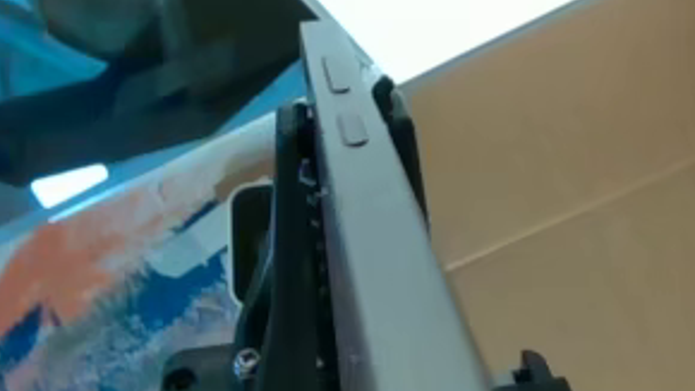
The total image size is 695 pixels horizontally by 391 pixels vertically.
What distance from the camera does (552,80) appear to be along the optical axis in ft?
2.73

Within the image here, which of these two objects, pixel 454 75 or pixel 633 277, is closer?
pixel 633 277

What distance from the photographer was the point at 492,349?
80.7 centimetres

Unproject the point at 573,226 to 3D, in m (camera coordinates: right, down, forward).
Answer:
(0.239, 0.033, 0.797)

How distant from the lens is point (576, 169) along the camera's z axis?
806 mm

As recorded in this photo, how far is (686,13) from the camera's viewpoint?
2.590ft

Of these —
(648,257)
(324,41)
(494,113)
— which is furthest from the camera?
(494,113)

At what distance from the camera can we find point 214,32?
763 mm

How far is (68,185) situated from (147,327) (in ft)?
0.64

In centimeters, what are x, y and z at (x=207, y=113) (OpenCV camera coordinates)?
(-15.2, -9.0, 88.7)

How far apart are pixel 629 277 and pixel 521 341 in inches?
5.10

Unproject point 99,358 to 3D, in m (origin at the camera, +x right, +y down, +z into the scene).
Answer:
(-0.280, 0.187, 0.914)

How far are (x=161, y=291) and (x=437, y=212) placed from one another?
1.070ft

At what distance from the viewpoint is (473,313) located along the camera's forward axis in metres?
0.82

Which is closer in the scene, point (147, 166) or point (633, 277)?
point (633, 277)

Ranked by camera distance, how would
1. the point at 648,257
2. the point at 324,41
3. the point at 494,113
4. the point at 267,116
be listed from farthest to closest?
1. the point at 267,116
2. the point at 494,113
3. the point at 648,257
4. the point at 324,41

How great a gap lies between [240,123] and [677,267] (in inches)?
19.91

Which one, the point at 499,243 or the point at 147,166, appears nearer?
the point at 499,243

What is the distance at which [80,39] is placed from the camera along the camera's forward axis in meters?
0.72

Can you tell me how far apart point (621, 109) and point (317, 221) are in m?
0.73

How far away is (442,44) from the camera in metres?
0.85

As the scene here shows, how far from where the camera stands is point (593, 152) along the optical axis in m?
0.80

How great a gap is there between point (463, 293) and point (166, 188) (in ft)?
1.21
